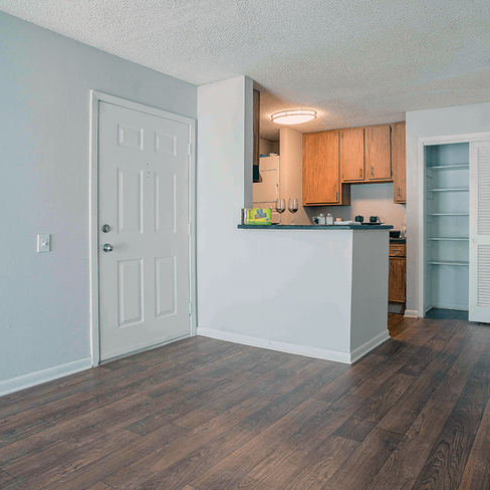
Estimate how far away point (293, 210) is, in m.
3.695
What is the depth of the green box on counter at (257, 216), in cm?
379.9
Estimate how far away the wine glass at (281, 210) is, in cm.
377.5
